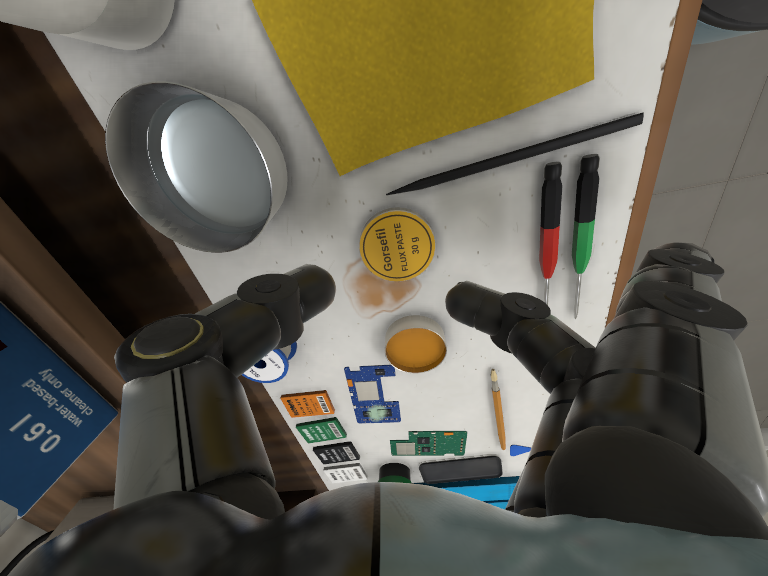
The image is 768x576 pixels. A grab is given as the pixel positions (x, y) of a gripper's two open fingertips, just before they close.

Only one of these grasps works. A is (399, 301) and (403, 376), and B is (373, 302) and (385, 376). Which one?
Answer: A

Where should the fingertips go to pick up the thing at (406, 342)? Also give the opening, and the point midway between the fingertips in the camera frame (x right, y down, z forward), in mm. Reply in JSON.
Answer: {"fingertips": [[372, 344], [458, 338]], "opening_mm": 74, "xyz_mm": [27, 47, 249]}

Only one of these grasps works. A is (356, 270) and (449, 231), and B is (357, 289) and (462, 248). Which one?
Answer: A

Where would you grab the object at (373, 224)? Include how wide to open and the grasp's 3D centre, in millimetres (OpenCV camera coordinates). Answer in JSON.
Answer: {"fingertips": [[346, 245], [449, 243]], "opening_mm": 75, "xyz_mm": [10, -31, 206]}

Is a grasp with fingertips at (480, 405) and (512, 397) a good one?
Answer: Yes

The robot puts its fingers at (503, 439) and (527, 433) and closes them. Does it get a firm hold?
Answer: No

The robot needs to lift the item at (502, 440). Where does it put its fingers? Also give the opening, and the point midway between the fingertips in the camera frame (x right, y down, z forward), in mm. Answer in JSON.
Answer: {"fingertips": [[483, 412], [511, 408]], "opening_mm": 28, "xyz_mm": [118, 127, 296]}

